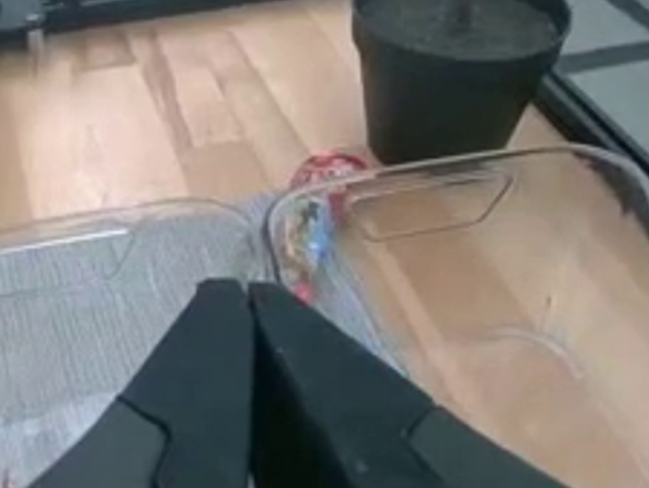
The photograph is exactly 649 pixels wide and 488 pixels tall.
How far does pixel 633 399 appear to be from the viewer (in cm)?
47.8

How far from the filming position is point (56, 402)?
0.438 metres

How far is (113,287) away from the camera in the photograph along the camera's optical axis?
497mm

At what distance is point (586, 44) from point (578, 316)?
1962 mm

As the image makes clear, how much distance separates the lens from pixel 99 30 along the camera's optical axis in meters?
0.687

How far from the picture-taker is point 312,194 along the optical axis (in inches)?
22.05

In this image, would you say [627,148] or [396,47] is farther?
[627,148]

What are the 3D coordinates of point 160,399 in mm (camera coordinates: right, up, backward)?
(-13, -12, -74)

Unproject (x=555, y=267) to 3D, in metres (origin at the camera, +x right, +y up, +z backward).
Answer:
(0.121, -0.011, -0.539)

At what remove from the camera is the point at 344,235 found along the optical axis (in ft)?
1.777

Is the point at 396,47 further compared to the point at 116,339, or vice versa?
the point at 396,47

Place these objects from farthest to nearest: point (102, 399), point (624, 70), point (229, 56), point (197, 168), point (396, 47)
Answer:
1. point (624, 70)
2. point (229, 56)
3. point (197, 168)
4. point (396, 47)
5. point (102, 399)

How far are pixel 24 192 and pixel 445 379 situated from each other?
26.5 cm

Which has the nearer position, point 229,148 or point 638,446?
point 638,446

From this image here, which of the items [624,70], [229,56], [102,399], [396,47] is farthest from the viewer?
[624,70]

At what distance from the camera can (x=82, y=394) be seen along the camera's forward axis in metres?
0.444

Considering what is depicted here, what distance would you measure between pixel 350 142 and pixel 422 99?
0.081 metres

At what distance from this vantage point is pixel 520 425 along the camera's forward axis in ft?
1.508

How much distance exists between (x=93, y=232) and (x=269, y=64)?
20.6 cm

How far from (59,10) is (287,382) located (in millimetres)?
644

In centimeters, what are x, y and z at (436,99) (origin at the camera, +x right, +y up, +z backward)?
(6.0, 8.1, -53.4)

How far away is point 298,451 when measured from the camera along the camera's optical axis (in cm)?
8.1
